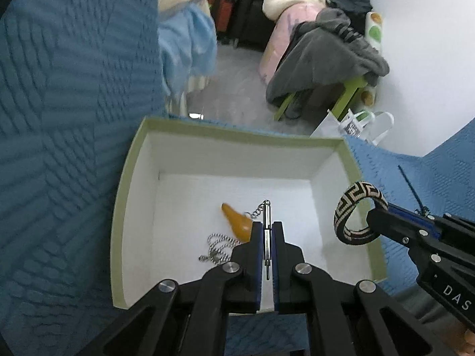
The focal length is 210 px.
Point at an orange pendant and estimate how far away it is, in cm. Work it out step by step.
Pixel: (236, 220)
Edge pixels: (229, 225), (248, 216)
Size in pixels = sqrt((248 - 229)^2 + (225 - 216)^2) = 21 px
Real size ≈ 2.5 cm
Depth = focal length * real size / size in pixels = 210 * 2.5 / 21 = 25.0 cm
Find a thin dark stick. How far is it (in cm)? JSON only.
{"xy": [411, 188], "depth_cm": 44.6}
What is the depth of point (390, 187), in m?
0.406
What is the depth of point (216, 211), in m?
0.261
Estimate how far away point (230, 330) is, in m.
0.185
